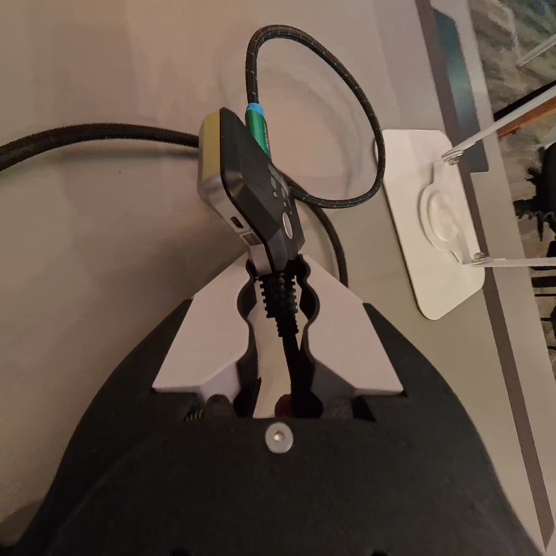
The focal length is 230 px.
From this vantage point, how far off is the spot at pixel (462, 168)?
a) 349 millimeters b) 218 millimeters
a

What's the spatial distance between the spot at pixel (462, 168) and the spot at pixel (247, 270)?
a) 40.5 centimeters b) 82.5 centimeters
a

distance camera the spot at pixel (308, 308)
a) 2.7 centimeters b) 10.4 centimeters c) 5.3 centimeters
b

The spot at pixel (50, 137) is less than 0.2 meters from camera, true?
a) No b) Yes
b

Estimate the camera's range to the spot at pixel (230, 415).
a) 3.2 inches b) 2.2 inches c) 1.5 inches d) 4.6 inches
b

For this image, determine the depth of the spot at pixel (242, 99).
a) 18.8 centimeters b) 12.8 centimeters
a

